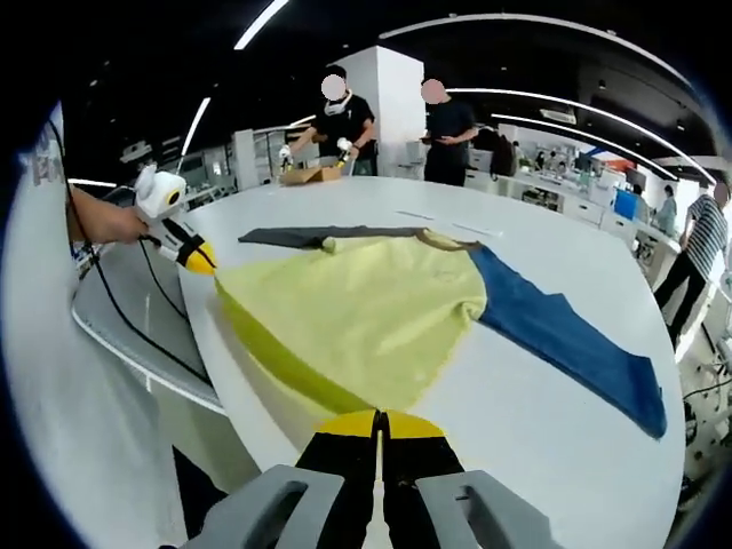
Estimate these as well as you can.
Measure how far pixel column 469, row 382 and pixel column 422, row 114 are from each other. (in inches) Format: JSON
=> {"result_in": 158.4}
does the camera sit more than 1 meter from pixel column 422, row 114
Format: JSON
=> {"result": true}
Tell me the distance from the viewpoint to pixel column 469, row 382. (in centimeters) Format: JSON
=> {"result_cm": 19.8}
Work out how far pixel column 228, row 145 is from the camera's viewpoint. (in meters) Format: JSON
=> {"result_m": 4.201}
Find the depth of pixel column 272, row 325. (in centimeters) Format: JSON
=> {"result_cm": 25.0}
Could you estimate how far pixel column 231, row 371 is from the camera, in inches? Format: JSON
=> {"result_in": 8.6}
